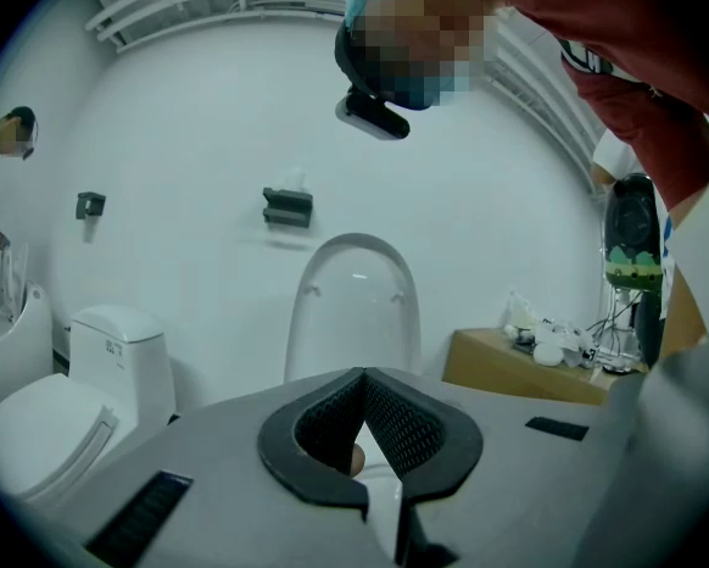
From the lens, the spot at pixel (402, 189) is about 71 cm away.
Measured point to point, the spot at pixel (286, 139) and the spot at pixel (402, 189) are 52 cm apart.
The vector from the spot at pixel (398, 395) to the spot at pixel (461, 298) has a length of 90 cm.
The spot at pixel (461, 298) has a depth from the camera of 83 cm.
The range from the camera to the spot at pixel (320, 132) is 62 cm.
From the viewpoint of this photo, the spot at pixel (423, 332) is 79 cm away.
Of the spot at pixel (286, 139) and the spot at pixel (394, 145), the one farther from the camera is the spot at pixel (394, 145).
